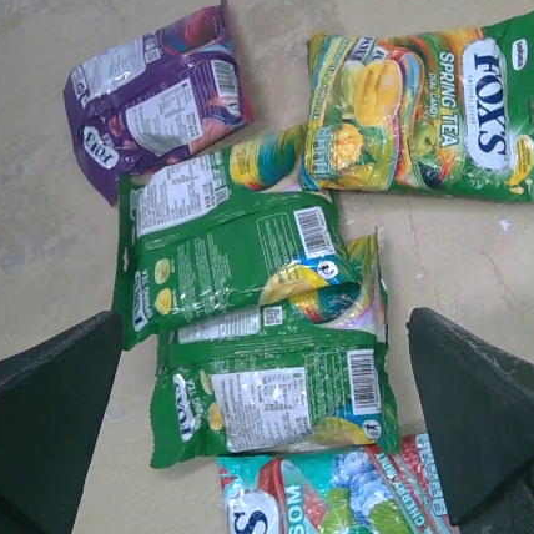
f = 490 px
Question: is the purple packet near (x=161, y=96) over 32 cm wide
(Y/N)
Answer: N

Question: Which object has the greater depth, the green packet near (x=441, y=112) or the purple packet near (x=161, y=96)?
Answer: The purple packet

